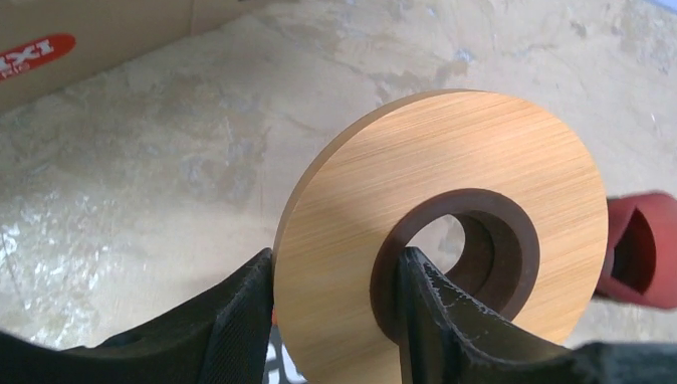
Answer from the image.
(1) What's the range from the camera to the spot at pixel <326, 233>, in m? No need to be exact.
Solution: Around 0.12 metres
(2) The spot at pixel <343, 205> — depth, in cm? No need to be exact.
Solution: Around 12 centimetres
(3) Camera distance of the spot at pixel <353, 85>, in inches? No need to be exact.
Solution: Around 13 inches
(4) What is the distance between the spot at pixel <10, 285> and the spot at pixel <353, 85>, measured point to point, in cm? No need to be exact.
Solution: Around 25 centimetres
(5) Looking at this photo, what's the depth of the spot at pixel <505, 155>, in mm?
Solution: Around 129 millimetres
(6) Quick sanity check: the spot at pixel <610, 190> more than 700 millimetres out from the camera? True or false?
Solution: False
